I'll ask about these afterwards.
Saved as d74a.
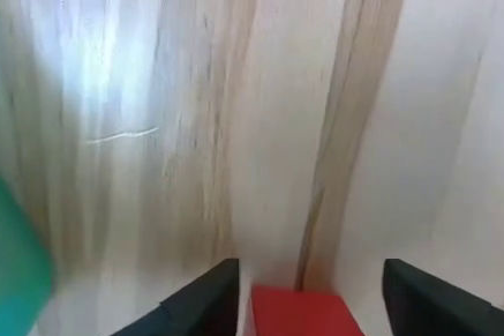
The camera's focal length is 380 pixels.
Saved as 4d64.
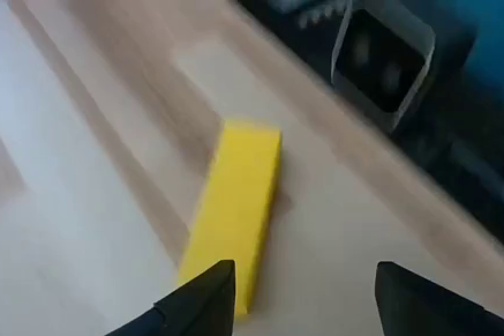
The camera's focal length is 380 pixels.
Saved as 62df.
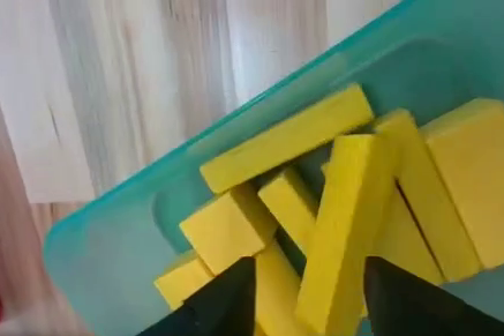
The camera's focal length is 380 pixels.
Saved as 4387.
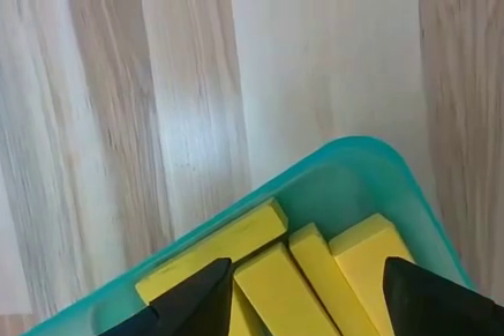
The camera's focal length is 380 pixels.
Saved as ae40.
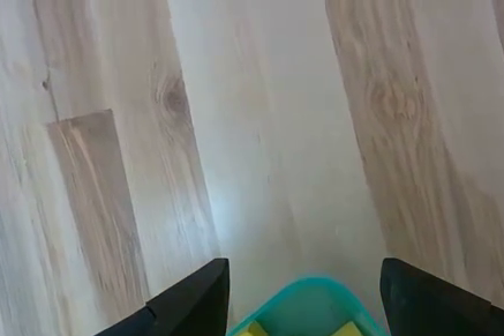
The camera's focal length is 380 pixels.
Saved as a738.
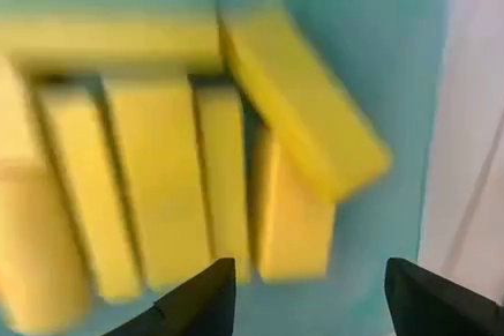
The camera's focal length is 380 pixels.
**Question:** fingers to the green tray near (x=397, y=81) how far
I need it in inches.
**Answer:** I estimate 4.6 in.

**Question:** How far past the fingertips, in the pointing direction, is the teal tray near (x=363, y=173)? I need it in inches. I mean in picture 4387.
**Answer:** The teal tray near (x=363, y=173): 3.4 in.

